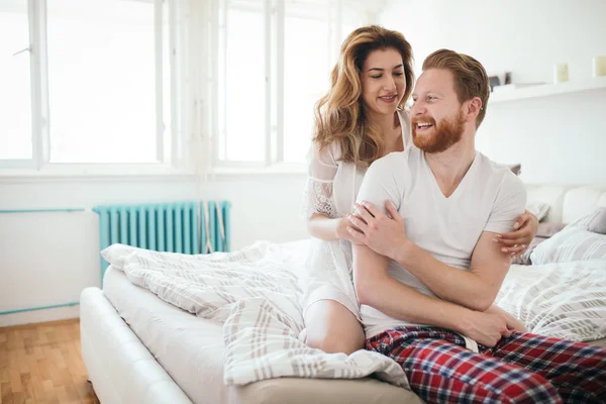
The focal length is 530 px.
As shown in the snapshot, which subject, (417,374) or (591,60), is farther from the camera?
(591,60)

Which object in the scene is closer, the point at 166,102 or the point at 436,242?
the point at 436,242

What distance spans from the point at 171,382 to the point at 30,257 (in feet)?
7.71

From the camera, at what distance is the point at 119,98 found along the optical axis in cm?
365

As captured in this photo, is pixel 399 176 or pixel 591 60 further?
pixel 591 60

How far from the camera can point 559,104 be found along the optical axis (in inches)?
125

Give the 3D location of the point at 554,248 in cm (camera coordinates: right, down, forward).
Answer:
(116, 22, 243)

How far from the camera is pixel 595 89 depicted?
2949mm

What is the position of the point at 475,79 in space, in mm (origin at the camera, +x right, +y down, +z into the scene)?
(452, -322, 1382)

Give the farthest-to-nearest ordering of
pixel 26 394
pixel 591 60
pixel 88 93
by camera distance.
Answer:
pixel 88 93, pixel 591 60, pixel 26 394

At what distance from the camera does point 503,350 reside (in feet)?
4.06

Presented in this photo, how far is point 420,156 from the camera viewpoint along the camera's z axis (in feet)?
4.63

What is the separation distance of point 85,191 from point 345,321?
2636 millimetres

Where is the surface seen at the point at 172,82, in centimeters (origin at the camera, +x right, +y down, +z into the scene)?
(-94, -86, 378)

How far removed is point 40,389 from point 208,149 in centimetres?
202

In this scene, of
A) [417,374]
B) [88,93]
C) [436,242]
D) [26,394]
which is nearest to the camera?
[417,374]

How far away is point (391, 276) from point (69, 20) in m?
3.06

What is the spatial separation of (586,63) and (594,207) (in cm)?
94

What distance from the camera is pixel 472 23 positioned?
12.2 feet

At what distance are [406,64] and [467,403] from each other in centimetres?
118

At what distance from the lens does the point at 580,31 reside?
10.0 feet

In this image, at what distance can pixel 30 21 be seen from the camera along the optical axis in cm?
326

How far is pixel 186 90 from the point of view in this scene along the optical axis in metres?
3.82
